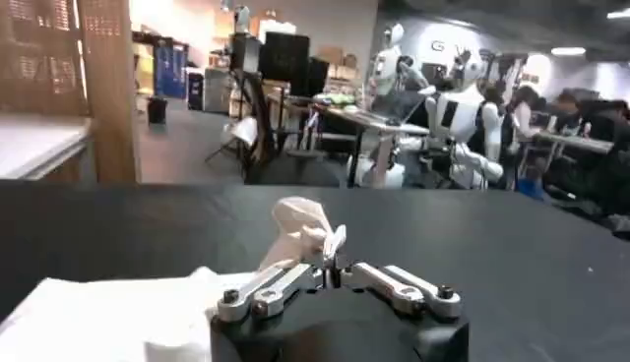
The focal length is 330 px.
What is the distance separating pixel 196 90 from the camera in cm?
586.8

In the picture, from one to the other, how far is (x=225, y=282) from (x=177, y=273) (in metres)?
0.06

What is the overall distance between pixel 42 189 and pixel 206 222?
0.930 feet

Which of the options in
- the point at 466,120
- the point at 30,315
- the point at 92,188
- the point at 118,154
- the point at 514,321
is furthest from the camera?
the point at 466,120

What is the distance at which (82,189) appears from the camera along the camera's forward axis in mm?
543

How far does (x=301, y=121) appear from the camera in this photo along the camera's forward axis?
2504 millimetres

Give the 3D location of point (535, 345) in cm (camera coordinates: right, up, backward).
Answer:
(22.7, -16.8, -33.0)

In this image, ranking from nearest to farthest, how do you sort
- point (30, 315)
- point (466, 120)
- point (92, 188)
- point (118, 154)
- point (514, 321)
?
point (30, 315) < point (514, 321) < point (92, 188) < point (118, 154) < point (466, 120)

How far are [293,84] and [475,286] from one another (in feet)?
7.49

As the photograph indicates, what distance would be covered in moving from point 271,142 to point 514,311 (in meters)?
1.41

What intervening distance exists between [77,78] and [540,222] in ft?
4.65

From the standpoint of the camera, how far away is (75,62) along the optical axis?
1092 mm

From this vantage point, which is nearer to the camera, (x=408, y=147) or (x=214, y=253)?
(x=214, y=253)

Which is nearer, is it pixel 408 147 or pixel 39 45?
pixel 39 45

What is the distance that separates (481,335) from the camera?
0.33 metres

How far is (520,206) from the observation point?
74.0cm

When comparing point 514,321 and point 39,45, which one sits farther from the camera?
point 39,45

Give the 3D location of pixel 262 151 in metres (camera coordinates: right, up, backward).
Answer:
(-0.265, 0.154, -1.712)

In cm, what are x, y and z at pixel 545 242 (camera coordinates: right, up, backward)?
(41.2, -10.8, -57.0)

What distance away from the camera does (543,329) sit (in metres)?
0.36

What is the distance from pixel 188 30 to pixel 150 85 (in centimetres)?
114.3

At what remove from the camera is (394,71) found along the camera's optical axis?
116.50 inches

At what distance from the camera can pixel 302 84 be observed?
2496 millimetres
